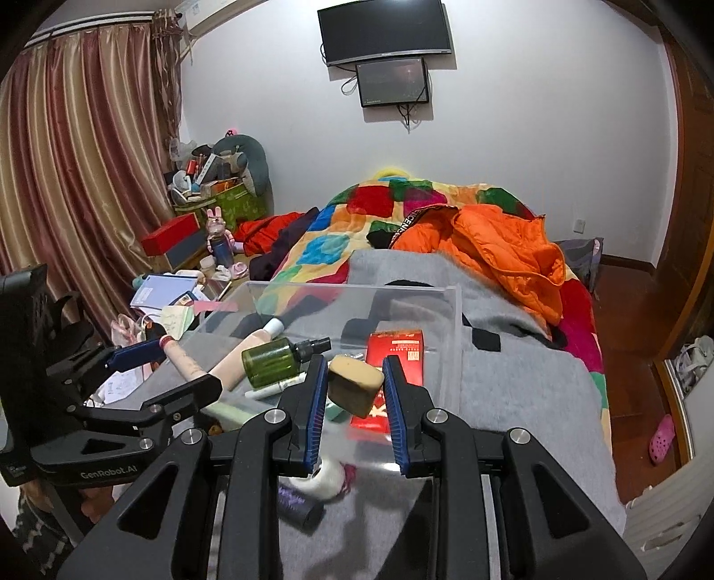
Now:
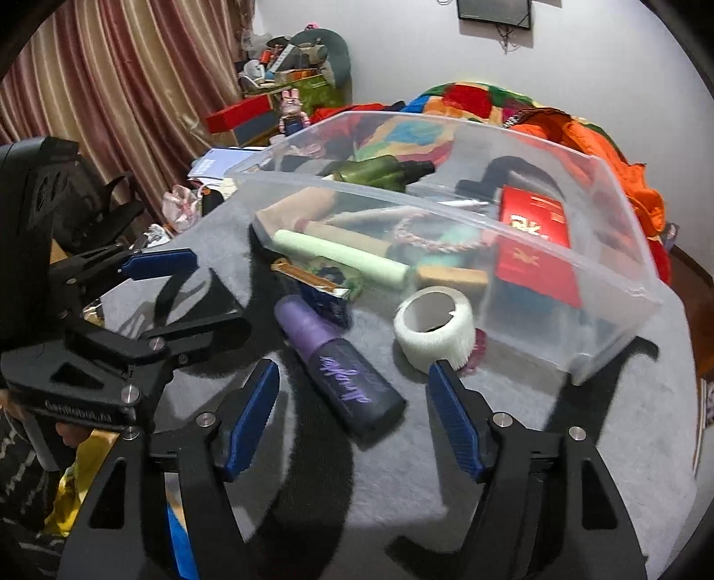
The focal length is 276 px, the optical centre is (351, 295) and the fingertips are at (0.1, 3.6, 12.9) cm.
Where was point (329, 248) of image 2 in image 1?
[245, 416]
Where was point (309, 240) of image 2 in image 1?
[231, 410]
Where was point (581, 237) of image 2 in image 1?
[443, 358]
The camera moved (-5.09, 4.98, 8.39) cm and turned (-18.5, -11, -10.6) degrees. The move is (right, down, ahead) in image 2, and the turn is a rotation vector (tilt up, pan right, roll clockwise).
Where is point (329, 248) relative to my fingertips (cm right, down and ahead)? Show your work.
Match in image 1: (245, 416)
Lens distortion: too large to triangulate
Depth by eye ≈ 16.9 cm
Right of the camera = (x − centre x) × depth ÷ focal length = (329 − 351) × 16.9 ÷ 276 = -1.3 cm
Down from the camera = (y − centre y) × depth ÷ focal length = (248 − 295) × 16.9 ÷ 276 = -2.9 cm
Offset = (right, down, depth) − fingertips = (-1.3, -2.9, 16.9) − (0.1, 3.6, 12.9) = (-1.4, -6.5, 4.0) cm
Would the fingertips close on that exact spot? no
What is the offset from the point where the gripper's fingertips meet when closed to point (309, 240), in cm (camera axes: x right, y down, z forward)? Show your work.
Match in image 1: (231, 410)
Lens distortion: too large to triangulate
Depth by eye ≈ 17.6 cm
Right of the camera = (x − centre x) × depth ÷ focal length = (309 − 351) × 17.6 ÷ 276 = -2.7 cm
Down from the camera = (y − centre y) × depth ÷ focal length = (240 − 295) × 17.6 ÷ 276 = -3.5 cm
Offset = (right, down, depth) − fingertips = (-2.7, -3.5, 17.6) − (0.1, 3.6, 12.9) = (-2.8, -7.1, 4.7) cm
Would the fingertips close on that exact spot? no
